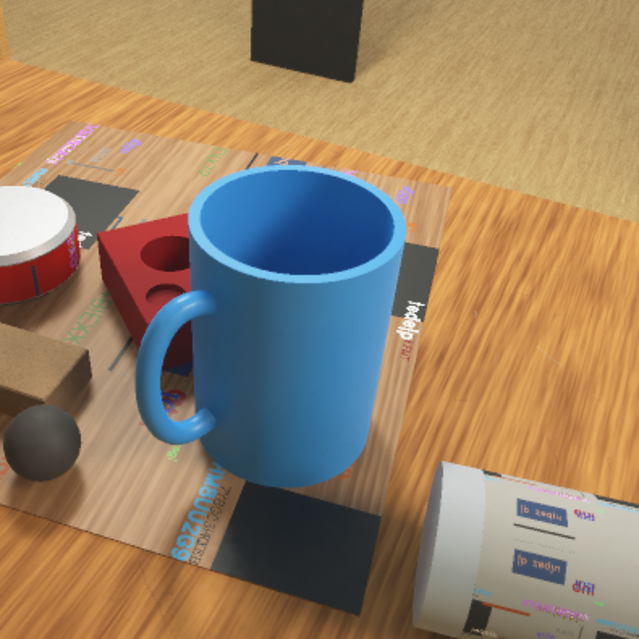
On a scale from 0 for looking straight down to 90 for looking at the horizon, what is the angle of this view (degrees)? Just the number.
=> 50
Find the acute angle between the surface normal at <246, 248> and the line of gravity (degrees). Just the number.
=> 90
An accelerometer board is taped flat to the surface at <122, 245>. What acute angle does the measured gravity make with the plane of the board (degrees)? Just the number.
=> 90
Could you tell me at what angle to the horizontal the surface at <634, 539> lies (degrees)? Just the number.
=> 3
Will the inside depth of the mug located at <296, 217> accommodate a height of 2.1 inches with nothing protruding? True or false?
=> true
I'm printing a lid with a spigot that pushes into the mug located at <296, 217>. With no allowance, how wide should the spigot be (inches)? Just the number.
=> 3.1
